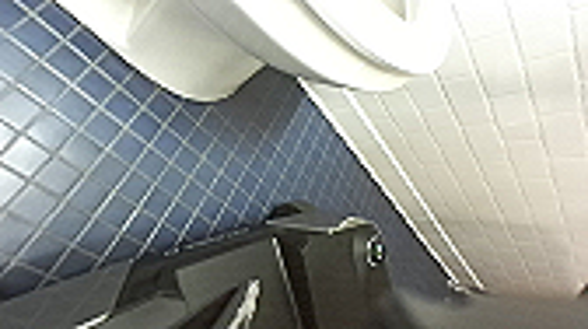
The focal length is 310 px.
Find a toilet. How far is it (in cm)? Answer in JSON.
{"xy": [316, 40], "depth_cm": 32.5}
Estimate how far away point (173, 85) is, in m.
0.601
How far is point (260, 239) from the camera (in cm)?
49.9
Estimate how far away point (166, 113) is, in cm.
61.9
